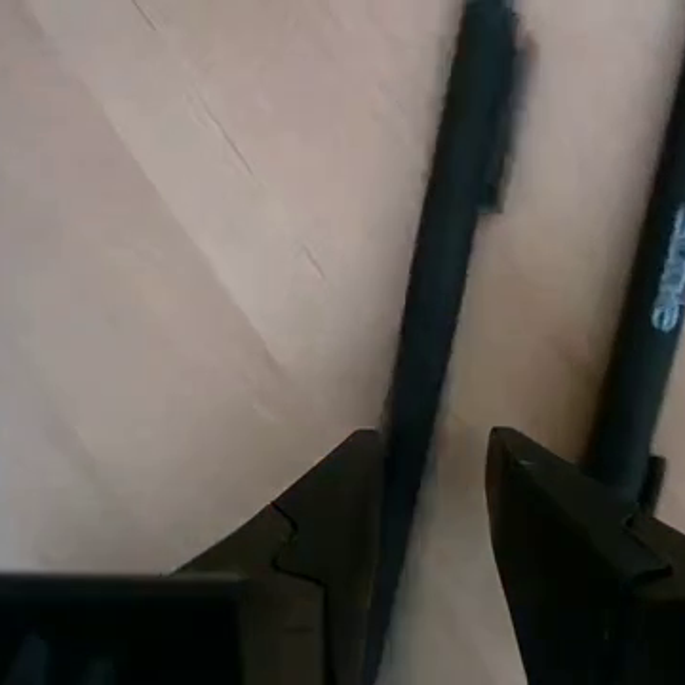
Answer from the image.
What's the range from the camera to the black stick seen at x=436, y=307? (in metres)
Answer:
0.108m
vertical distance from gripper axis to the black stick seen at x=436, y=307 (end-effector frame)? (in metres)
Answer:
up 0.025m
